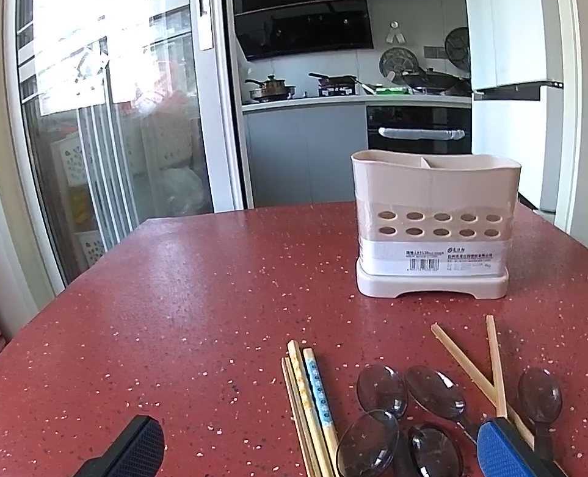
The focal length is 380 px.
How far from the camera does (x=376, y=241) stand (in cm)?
34.3

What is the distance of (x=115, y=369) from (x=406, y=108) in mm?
1985

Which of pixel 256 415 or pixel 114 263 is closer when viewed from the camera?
pixel 256 415

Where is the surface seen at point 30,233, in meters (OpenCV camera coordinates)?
(-0.820, -0.057, 0.973)

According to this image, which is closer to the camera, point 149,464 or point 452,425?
point 149,464

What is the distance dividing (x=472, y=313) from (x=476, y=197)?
10.6cm

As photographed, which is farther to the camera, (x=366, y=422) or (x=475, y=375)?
(x=475, y=375)

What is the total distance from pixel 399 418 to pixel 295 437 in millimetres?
65

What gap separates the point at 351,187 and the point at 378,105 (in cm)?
50.7

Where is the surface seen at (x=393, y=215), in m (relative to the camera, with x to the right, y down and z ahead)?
(0.088, -0.022, 0.328)

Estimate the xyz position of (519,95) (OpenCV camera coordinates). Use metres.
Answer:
(0.540, -0.385, 0.772)

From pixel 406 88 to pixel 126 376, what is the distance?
2.178m

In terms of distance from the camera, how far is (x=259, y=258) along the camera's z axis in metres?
0.488

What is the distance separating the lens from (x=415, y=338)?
11.36 inches

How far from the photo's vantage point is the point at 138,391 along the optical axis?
0.261m

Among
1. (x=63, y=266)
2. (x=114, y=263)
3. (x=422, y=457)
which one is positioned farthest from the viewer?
(x=63, y=266)

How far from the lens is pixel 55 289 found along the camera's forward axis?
104.4 centimetres

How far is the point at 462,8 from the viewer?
201.3 centimetres

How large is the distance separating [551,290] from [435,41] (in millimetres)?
2383

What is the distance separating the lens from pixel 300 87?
2464 millimetres

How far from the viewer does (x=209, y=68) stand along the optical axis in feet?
2.237

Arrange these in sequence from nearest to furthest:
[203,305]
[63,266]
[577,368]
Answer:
[577,368] < [203,305] < [63,266]

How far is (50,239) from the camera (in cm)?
98.1
